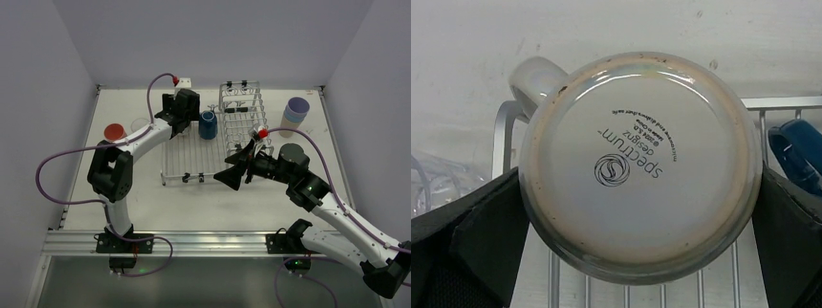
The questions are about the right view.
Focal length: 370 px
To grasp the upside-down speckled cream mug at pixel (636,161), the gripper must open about 3 inches.
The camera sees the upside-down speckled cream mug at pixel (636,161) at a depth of 5 inches.
